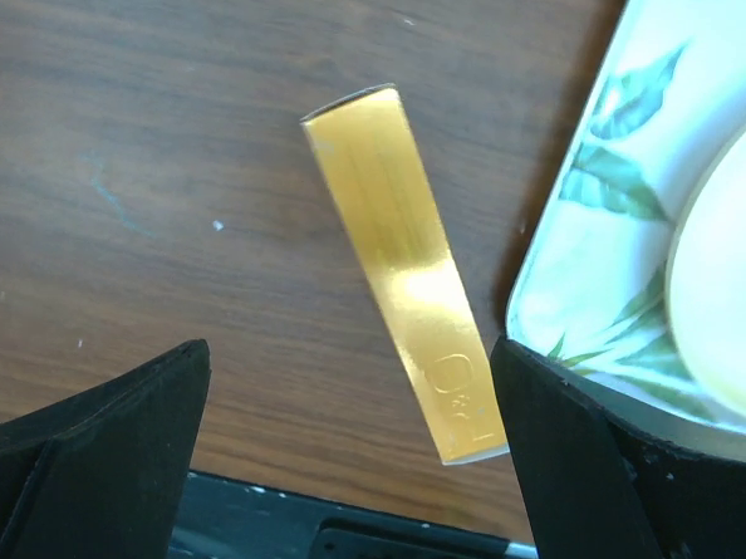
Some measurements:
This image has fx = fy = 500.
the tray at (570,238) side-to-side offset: 5 inches right
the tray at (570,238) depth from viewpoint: 10 inches
